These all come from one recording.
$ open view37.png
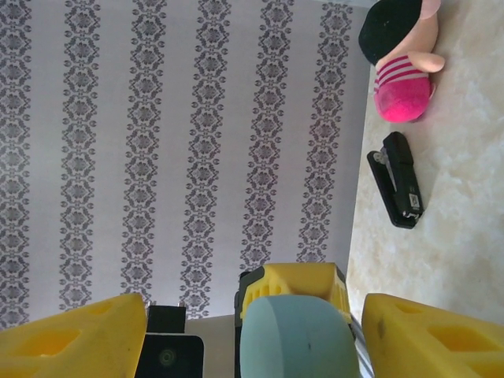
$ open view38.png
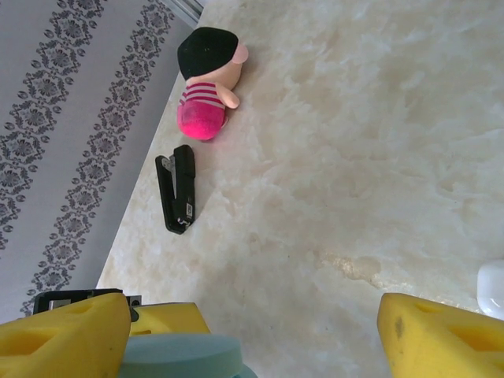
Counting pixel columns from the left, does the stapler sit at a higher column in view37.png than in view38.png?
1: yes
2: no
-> 1: yes
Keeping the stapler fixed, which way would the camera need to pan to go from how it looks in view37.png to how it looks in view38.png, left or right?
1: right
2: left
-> 1: right
